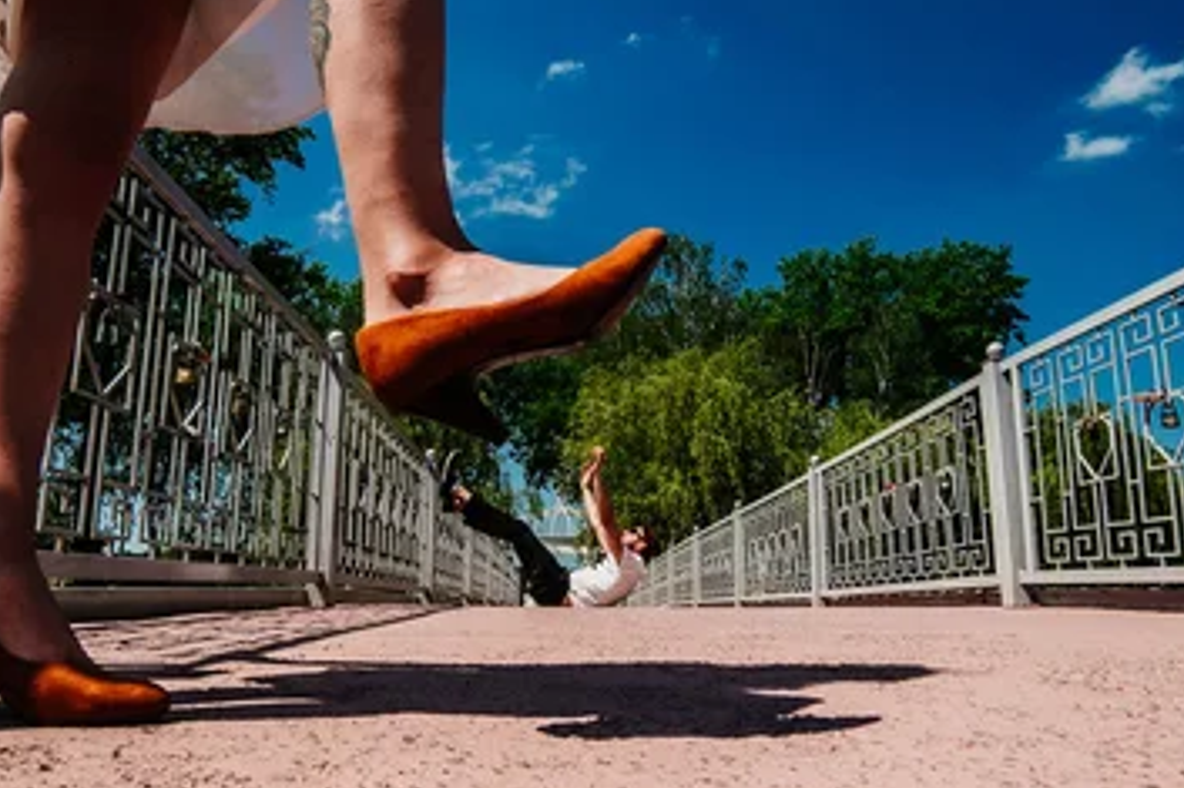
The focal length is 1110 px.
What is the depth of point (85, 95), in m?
1.004
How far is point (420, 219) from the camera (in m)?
0.885
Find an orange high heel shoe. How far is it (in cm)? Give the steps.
Position in the image: (501, 333)
Endpoints: (373, 387), (665, 249)
Span in pixels = √((665 - 373)² + (387 - 249)²) = 323 px
Physical span ≈ 24.0 cm
Distance from the camera = focal length · physical span / span in pixels = 1110 · 24.0 / 323 = 82.5 cm
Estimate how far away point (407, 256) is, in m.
0.871
